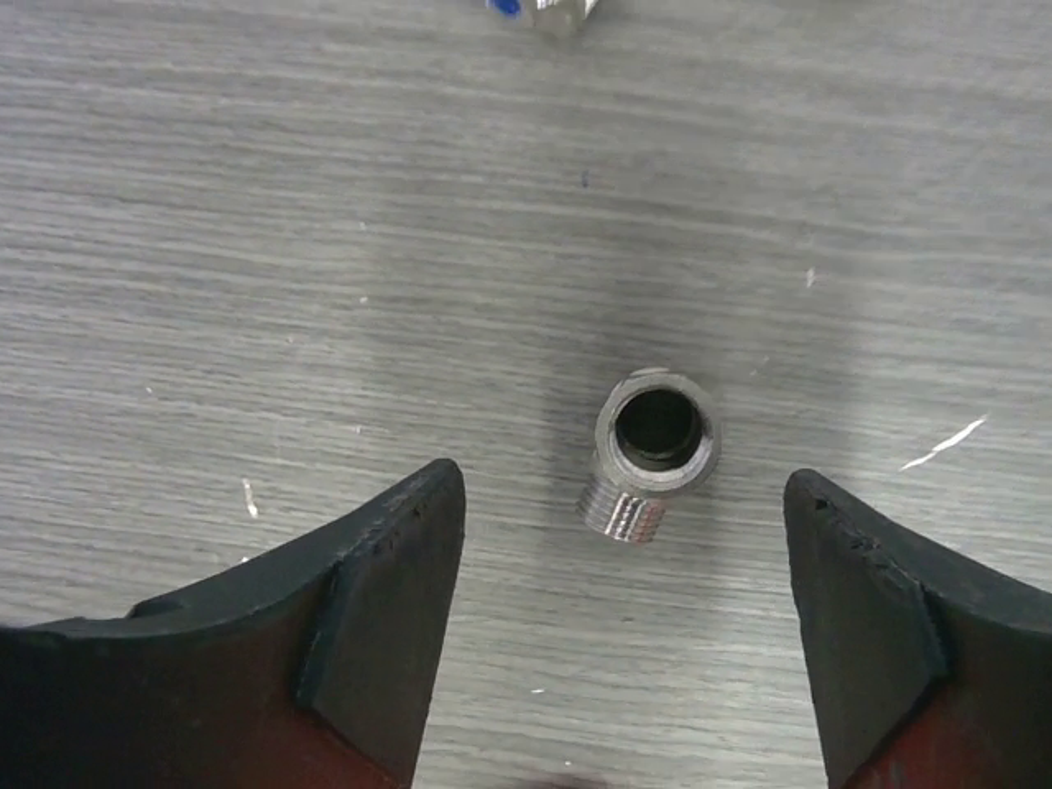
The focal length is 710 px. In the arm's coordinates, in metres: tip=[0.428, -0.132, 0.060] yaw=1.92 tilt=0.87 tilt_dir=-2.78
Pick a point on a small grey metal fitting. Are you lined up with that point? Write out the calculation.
Small grey metal fitting: pixel (658, 439)
Going straight down, the gripper lands at: (623, 470)
Gap right in the image ≈ 0.009 m
Gap up in the image ≈ 0.007 m
Image right, in the arm's axes = (cos(yaw), sin(yaw)) = (cos(1.92), sin(1.92)) = (-0.342, 0.940)
Image up, in the arm's axes = (-sin(yaw), cos(yaw)) = (-0.940, -0.342)
Move = gap right * image right + gap up * image up = 0.009 * (-0.342, 0.940) + 0.007 * (-0.940, -0.342) = (-0.010, 0.006) m
New position = tip + move = (0.428, -0.132) + (-0.010, 0.006) = (0.418, -0.126) m
Distance to move = sqrt((-0.010)^2 + 0.006^2) = 0.012 m
Lined up (within 0.02 m)? 0.012 < 0.02, so yes
